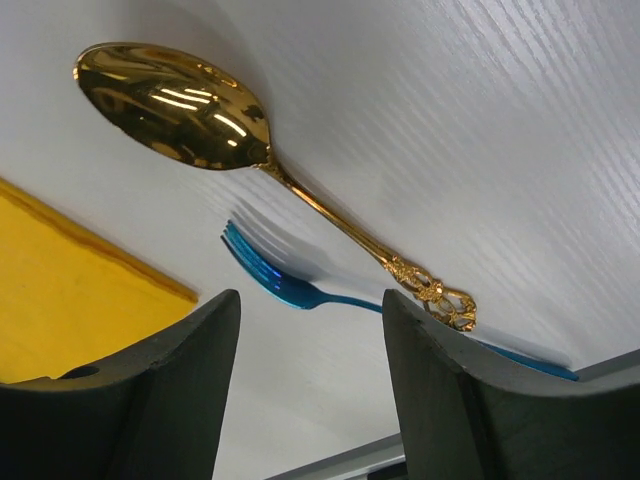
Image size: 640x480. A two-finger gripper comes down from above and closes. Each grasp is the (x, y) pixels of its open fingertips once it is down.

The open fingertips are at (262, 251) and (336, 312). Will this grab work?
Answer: No

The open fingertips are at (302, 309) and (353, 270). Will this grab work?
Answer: Yes

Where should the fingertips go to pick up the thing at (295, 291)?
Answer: [[273, 301], [313, 255]]

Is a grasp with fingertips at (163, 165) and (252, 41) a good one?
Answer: Yes

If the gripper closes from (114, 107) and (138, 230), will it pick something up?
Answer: No

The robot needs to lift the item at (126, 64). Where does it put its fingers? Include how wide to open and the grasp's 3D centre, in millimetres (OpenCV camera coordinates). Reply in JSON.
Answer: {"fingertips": [[164, 162], [242, 38]], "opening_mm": 62, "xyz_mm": [-45, -51, 145]}

